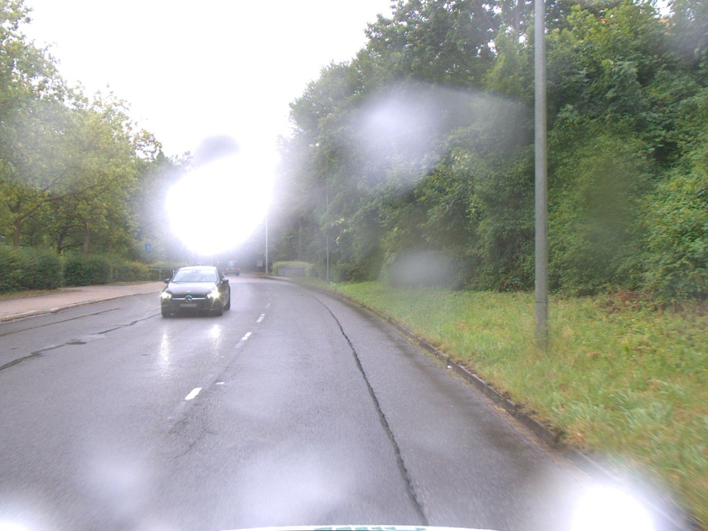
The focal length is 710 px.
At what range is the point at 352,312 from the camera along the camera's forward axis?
22.2 meters

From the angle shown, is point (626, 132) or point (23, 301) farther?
point (23, 301)

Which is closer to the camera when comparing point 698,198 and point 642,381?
point 642,381

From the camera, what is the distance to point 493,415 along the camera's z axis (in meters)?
7.34

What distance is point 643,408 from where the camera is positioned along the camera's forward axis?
582 centimetres

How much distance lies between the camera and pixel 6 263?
30.9m

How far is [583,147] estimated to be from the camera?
19573mm

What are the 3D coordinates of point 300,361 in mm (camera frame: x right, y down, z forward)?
(-825, 1418, 11039)

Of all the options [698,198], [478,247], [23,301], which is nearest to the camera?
[698,198]

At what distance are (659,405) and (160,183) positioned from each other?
44.6 meters

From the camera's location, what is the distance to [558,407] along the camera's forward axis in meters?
6.63

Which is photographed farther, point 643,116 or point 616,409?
point 643,116

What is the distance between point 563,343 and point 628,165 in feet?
35.2

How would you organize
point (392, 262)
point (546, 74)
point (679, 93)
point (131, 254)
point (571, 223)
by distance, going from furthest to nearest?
point (131, 254) > point (392, 262) > point (679, 93) > point (571, 223) > point (546, 74)

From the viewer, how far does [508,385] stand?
816 centimetres

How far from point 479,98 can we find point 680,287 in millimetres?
11442

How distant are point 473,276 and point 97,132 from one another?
21.7 meters

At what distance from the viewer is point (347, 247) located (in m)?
45.6

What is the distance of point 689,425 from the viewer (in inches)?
215

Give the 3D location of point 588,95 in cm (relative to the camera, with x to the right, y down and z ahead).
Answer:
(652, -450, 2006)

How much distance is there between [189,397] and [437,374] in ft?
11.9

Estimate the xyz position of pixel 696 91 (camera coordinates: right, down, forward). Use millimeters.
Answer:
(9405, -4547, 19901)

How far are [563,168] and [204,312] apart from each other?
11064mm
